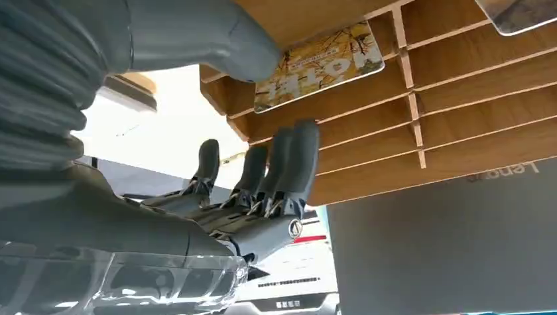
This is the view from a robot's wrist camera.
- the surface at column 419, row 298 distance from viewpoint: 25.9 centimeters
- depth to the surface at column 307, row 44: 13.5 centimeters
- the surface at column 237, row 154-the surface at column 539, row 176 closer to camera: the surface at column 539, row 176
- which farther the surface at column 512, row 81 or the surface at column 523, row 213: the surface at column 523, row 213
